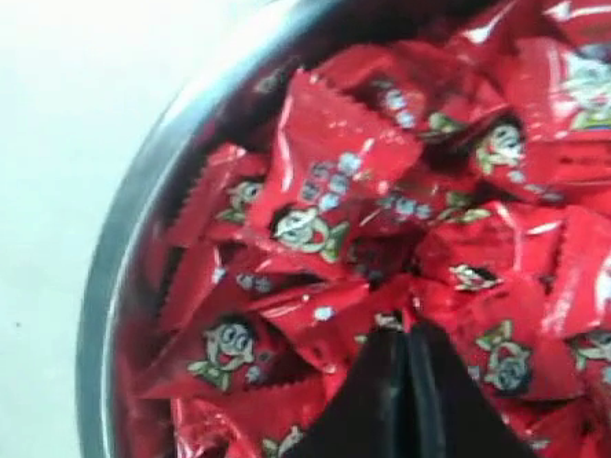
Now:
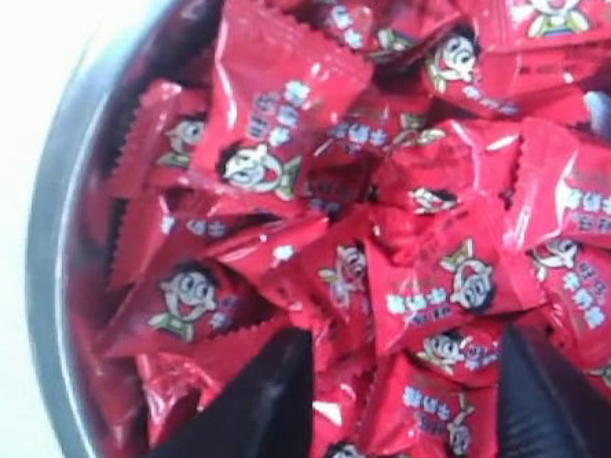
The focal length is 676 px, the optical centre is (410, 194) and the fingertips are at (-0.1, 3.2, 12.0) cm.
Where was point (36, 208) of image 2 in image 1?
[100, 248]
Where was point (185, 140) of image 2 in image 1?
[243, 199]
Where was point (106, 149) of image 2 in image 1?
[172, 200]
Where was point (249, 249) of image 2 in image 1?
[291, 307]
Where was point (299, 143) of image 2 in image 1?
[347, 210]
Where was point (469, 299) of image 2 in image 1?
[503, 381]
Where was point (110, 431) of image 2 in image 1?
out of view
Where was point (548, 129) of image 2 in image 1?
[590, 219]
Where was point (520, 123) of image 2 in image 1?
[563, 210]
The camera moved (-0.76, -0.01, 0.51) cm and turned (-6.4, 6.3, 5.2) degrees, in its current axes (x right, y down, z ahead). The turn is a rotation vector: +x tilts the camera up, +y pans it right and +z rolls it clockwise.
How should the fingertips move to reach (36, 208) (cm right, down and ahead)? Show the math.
Match in image 1: (100, 248)
Lens distortion: small, but there's too little parallax to triangulate reliably
Estimated depth ≈ 13.8 cm
Right of the camera = (x − centre x) × depth / focal length = (36 − 410) × 13.8 / 676 = -7.6 cm
Down from the camera = (y − centre y) × depth / focal length = (208 − 194) × 13.8 / 676 = 0.3 cm
From the fingertips = (right, down, depth) − fingertips = (-7.6, 0.3, 13.8) − (-0.1, 3.2, 12.0) = (-7.5, -2.9, 1.8) cm
Would the fingertips close on that exact spot? no
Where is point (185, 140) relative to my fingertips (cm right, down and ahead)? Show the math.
Match in image 1: (243, 199)
Lens distortion: small
Without the rotation = (243, 199) rotated by (6.4, -6.3, -5.2) degrees = (158, 141)
Shift in x = 158 − 185 = -27 px
Pixels from centre = 158 − 410 = -252 px
Depth = (focal length × move right − pixels from centre × move ahead) / shift = (676 × (-0.76) − (-252) × 0.51) / (-27) = (-513.76 − (-128.52)) / (-27) = -385.24 / (-27) = 14.3 cm
Right of the camera = (x − centre x) × depth / focal length = (185 − 410) × 14.3 / 676 = -4.8 cm
Down from the camera = (y − centre y) × depth / focal length = (140 − 194) × 14.3 / 676 = -1.1 cm
From the fingertips = (right, down, depth) − fingertips = (-4.8, -1.1, 14.3) − (-0.1, 3.2, 12.0) = (-4.7, -4.3, 2.3) cm
Would the fingertips close on that exact spot? no
